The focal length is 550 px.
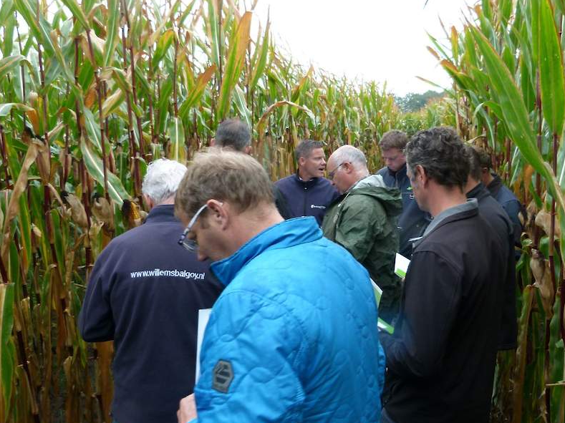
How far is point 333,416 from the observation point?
1095 mm

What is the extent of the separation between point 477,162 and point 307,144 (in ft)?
4.94

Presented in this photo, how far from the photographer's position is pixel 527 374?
96.1 inches

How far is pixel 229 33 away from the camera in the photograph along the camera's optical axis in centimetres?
323

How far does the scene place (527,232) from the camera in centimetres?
250

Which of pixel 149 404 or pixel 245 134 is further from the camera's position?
pixel 245 134

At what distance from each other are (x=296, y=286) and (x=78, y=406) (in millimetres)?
2007

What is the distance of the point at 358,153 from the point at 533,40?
2.00 metres

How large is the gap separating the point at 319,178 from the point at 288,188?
24 centimetres

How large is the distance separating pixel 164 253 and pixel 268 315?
0.96 meters

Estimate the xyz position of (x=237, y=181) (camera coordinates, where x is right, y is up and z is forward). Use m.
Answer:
(-0.10, 0.07, 1.22)

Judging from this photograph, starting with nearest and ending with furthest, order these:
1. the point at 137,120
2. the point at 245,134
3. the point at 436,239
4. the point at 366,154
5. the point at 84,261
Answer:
1. the point at 436,239
2. the point at 137,120
3. the point at 245,134
4. the point at 84,261
5. the point at 366,154

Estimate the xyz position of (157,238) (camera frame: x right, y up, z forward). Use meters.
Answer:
(-0.43, -0.09, 1.89)

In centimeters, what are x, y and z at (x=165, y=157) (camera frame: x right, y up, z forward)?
(-59, 28, 281)

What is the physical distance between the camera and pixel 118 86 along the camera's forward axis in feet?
7.91

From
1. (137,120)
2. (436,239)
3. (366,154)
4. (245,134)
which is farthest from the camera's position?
(366,154)

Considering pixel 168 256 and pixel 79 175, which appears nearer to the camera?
pixel 168 256

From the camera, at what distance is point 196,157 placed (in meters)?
1.33

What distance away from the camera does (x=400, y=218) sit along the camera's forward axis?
336 cm

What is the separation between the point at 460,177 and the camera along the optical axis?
1776 mm

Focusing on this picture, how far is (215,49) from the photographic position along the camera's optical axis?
2674mm

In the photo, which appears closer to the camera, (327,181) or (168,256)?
(168,256)

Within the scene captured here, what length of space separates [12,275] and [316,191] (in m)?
2.29
